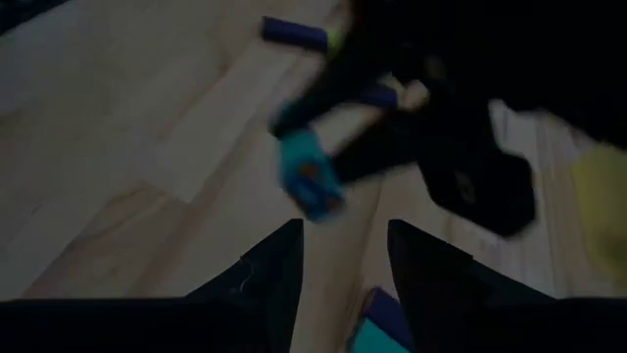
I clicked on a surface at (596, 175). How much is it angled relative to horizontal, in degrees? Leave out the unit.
84
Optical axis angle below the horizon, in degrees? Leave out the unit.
54
